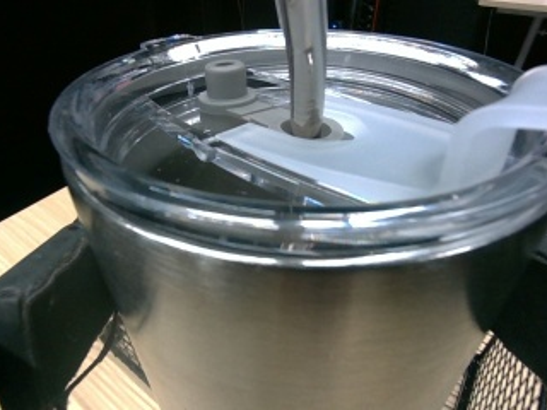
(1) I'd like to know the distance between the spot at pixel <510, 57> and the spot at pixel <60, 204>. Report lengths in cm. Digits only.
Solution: 161.6
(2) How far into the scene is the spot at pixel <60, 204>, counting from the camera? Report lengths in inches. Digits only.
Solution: 21.4
